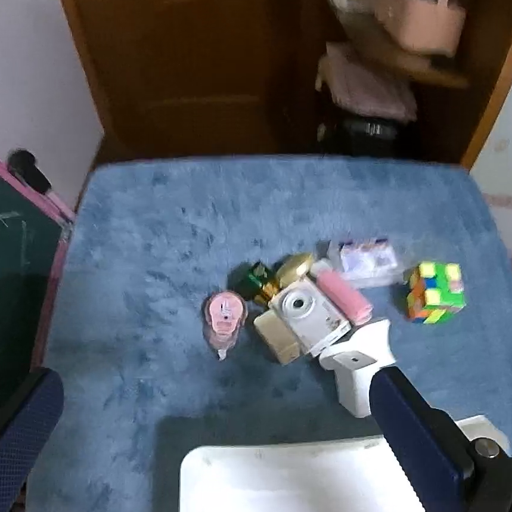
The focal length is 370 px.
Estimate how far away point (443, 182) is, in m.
0.50
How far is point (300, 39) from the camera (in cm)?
111.2
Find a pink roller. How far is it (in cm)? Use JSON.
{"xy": [346, 297], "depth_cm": 36.4}
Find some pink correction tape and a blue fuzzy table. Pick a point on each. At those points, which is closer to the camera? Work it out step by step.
Pink correction tape: pixel (224, 317), depth ≈ 40.5 cm
Blue fuzzy table: pixel (152, 237), depth ≈ 48.8 cm
Depths: 40.5 < 48.8
Closer to the camera: pink correction tape
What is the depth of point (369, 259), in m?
0.41
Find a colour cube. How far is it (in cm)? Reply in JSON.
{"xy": [435, 294], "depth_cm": 35.5}
